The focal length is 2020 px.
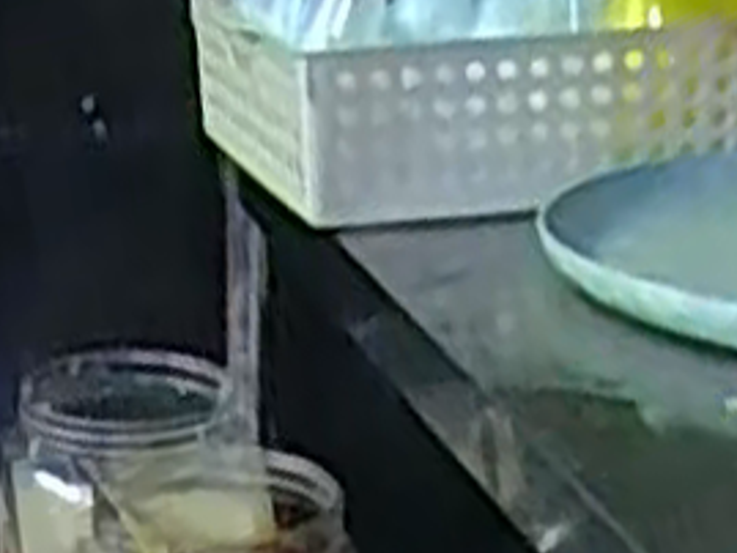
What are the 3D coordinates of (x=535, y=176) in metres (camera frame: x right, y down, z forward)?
(0.072, -0.044, 0.904)

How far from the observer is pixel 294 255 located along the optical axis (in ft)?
3.122

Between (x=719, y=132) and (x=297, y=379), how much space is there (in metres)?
0.274

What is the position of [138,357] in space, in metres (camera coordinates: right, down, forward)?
(-0.125, 0.044, 1.098)

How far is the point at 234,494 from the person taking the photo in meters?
1.012

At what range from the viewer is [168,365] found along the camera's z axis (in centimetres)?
107.1

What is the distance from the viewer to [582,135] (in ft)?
2.966

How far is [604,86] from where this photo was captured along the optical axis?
0.897 metres

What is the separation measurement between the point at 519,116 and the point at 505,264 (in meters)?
0.073

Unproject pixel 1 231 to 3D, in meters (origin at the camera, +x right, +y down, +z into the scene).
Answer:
(-0.215, -0.027, 1.172)

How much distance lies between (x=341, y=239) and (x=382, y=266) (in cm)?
2.3

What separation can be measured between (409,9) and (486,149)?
0.128 m

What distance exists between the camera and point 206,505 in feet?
3.307

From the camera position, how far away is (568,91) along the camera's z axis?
894 millimetres

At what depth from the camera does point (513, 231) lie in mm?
908

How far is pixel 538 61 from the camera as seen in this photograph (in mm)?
877

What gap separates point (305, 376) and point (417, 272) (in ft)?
0.625

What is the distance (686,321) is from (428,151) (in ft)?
0.607

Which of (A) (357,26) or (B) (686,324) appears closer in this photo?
(B) (686,324)
